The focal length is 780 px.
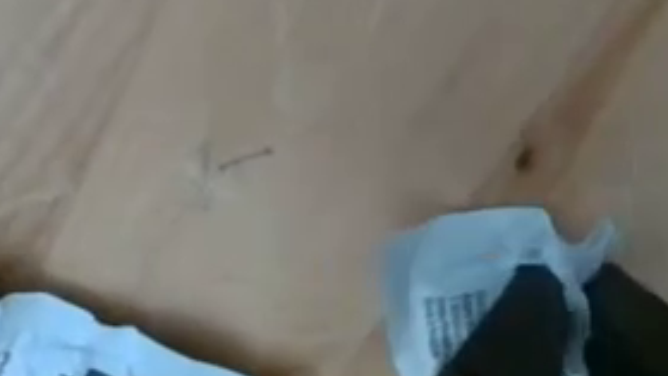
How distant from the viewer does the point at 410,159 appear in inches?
3.66

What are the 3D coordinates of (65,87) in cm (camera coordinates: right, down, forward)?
(-3.0, -1.2, 9.8)

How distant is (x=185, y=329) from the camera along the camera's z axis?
112 mm

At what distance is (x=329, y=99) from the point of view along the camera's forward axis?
91 millimetres

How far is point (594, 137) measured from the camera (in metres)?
0.087

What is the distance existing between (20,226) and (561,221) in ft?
0.225

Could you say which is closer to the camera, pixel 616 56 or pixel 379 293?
pixel 616 56

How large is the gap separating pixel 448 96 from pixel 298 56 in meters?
0.018

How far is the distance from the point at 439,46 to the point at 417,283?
32 mm

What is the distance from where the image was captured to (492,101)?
0.286 feet

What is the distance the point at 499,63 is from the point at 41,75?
0.053 m

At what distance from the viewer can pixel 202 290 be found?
108 millimetres

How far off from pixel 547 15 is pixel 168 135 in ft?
0.154

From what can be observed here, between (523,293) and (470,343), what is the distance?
0.016 metres

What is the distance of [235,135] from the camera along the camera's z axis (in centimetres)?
9.6

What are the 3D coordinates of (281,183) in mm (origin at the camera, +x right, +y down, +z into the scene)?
(-6, -1, 98)

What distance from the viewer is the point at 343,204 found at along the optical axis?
9.8 centimetres

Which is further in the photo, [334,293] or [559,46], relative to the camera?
[334,293]

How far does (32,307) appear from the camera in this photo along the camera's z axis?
4.50 inches

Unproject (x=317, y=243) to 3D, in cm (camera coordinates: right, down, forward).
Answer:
(-0.2, 0.7, 10.1)
